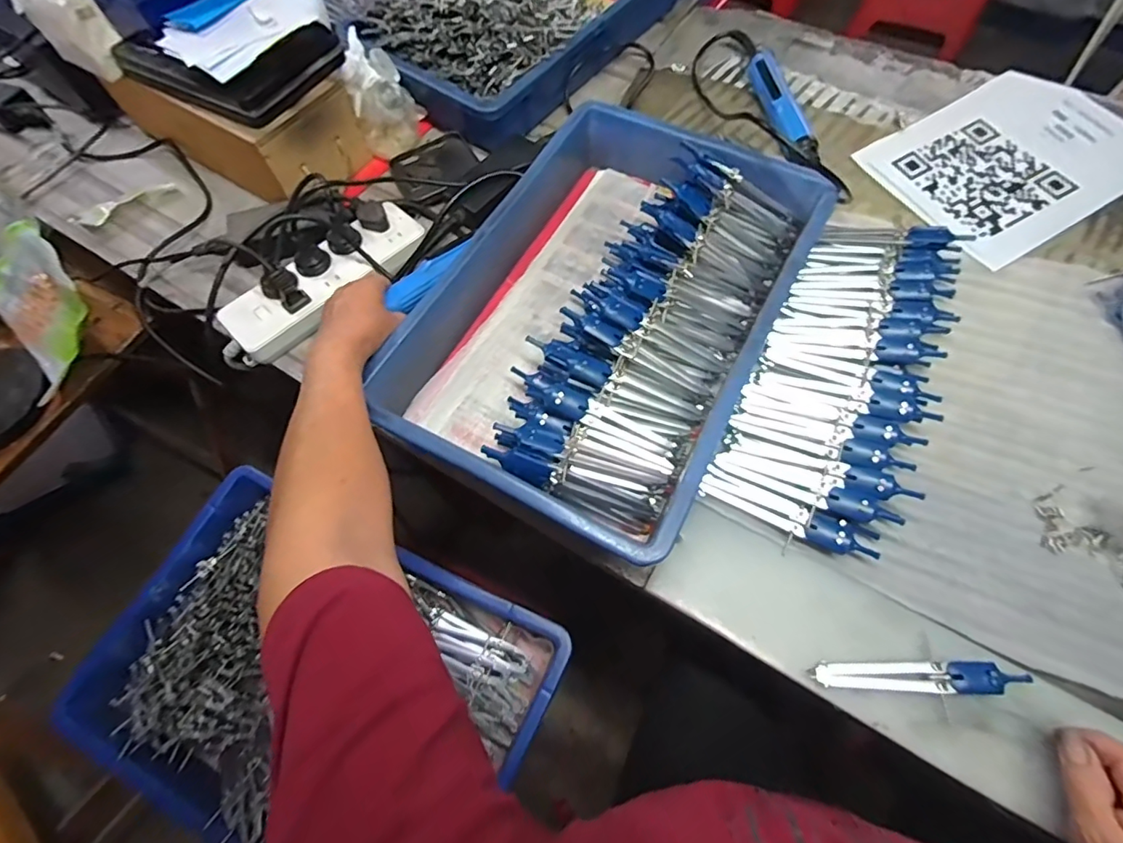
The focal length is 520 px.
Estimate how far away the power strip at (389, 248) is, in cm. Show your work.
Opposite edges: (223, 354), (421, 224)
True size ≈ 25.6 cm
Size in pixels = √((421 - 223)² + (354 - 224)²) = 237 px
Depth = focal length · true size / size in pixels = 520 · 25.6 / 237 = 56.2 cm
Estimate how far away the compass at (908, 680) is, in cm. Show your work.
Opposite edges: (812, 677), (1032, 677)
True size ≈ 16.0 cm
Size in pixels = 1032 - 812 = 220 px
Depth = focal length · true size / size in pixels = 520 · 16.0 / 220 = 37.8 cm
